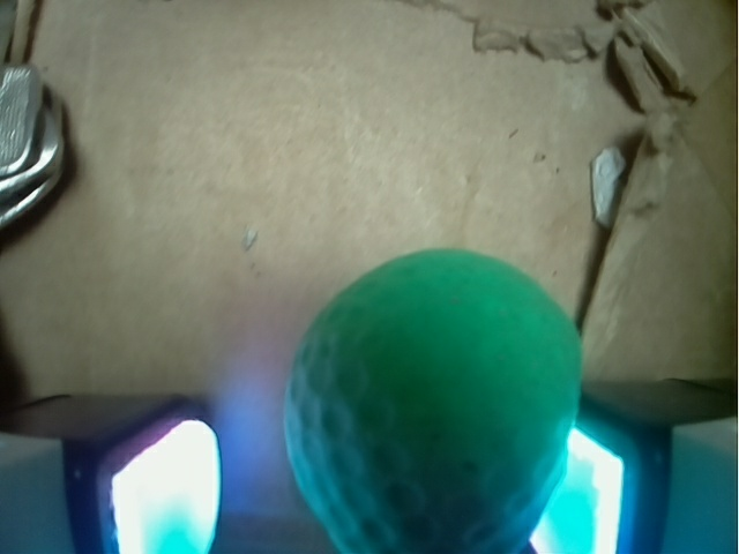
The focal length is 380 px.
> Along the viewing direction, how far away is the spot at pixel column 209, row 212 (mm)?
62 mm.
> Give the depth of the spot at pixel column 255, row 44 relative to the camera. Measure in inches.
2.4 in.
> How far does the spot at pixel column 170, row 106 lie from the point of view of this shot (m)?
0.061 m.
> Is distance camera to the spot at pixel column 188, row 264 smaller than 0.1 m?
Yes.
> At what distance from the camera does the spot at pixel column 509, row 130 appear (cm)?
6.5 cm.
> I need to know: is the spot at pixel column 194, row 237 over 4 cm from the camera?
Yes.
